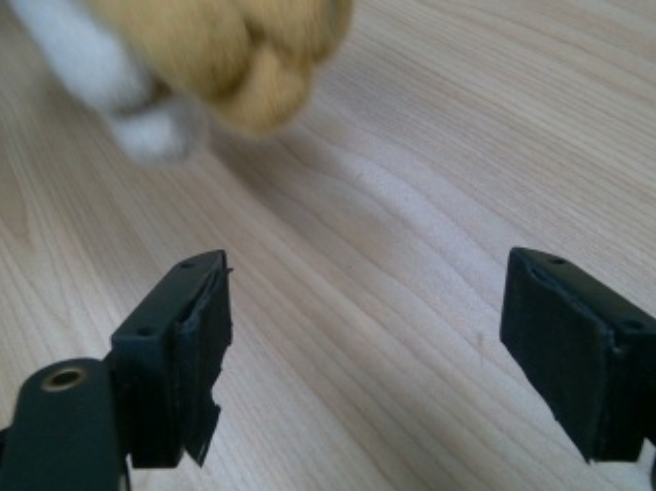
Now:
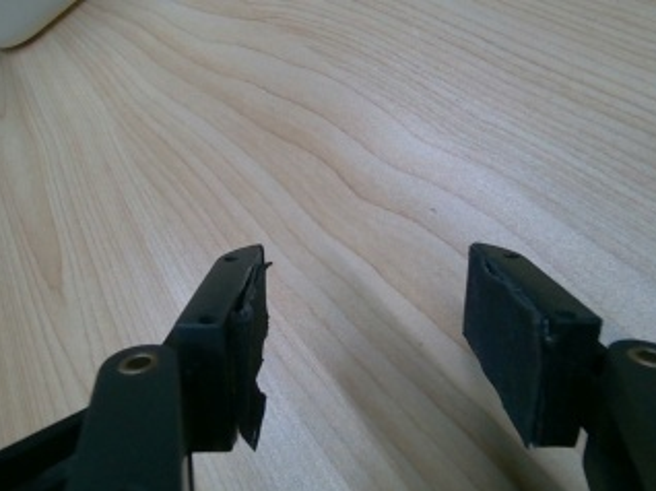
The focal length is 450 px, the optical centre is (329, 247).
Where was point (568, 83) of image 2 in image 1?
[460, 89]
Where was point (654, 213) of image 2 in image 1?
[513, 178]
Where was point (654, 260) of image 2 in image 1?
[511, 208]
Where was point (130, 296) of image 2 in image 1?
[100, 240]
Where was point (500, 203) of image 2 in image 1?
[410, 170]
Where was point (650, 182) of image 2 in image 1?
[511, 158]
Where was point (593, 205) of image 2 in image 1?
[473, 172]
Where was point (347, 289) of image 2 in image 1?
[293, 231]
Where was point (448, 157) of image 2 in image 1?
[373, 137]
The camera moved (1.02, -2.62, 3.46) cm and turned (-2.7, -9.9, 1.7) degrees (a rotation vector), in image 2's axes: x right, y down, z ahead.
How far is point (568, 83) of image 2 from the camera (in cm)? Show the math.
Match in image 1: (460, 89)
Lens distortion: small
Without the rotation = (460, 89) rotated by (2.7, 9.9, -1.7) degrees = (548, 47)
Disparity in y = 47 − 83 = -36 px
Pixels from centre = 47 − 247 = -200 px
Depth = (focal length × move down − pixels from centre × move ahead) ÷ disparity = (450 × (-2.62) − (-200) × 3.46) ÷ (-36) = (-1179 − (-692)) ÷ (-36) = -487 ÷ (-36) = 13.5 cm
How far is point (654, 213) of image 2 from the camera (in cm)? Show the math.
Match in image 1: (513, 178)
Lens distortion: small
Without the rotation = (513, 178) rotated by (2.7, 9.9, -1.7) degrees = (611, 141)
Disparity in y = 141 − 213 = -72 px
Pixels from centre = 141 − 247 = -106 px
Depth = (focal length × move down − pixels from centre × move ahead) ÷ disparity = (450 × (-2.62) − (-106) × 3.46) ÷ (-72) = (-1179 − (-366.76)) ÷ (-72) = -812.24 ÷ (-72) = 11.3 cm
